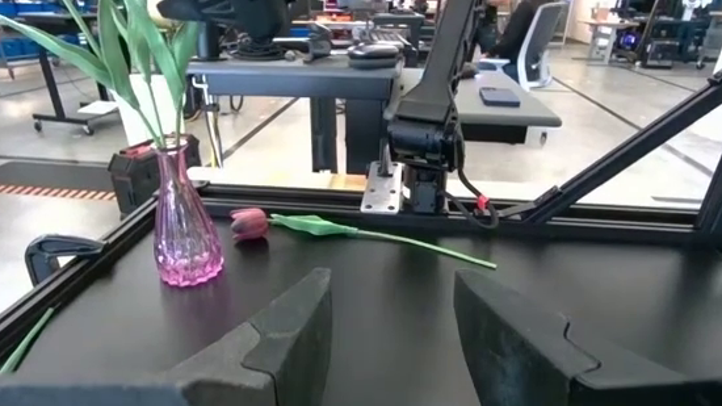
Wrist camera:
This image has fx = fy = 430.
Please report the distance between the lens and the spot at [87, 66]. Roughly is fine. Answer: Looks like 34 centimetres.
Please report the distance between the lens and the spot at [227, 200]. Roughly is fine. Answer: Looks like 59 centimetres.
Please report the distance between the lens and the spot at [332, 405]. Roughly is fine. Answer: Looks like 31 centimetres.
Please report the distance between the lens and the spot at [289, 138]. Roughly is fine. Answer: Looks like 340 centimetres.
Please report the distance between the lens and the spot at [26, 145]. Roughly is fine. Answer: Looks like 325 centimetres.
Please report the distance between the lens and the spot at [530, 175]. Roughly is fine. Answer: Looks like 271 centimetres.
